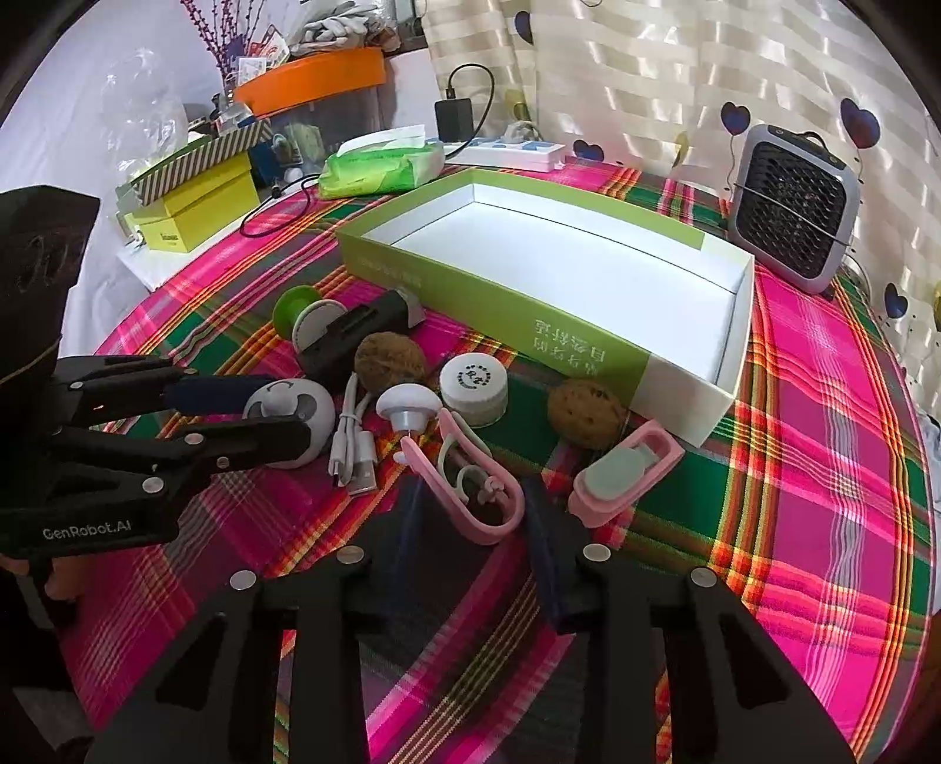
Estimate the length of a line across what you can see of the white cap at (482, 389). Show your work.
Real size ≈ 2.6 cm
Edge pixels: (440, 389), (508, 389)
Apparent size = 508 − 440 = 68 px
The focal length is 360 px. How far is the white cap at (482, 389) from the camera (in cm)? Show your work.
Depth = focal length × real size ÷ apparent size = 360 × 2.6 ÷ 68 = 13.8 cm
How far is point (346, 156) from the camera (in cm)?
34.3
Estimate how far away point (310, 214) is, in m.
0.338
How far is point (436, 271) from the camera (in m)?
0.172
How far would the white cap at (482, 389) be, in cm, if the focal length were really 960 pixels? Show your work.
Depth = focal length × real size ÷ apparent size = 960 × 2.6 ÷ 68 = 36.7 cm
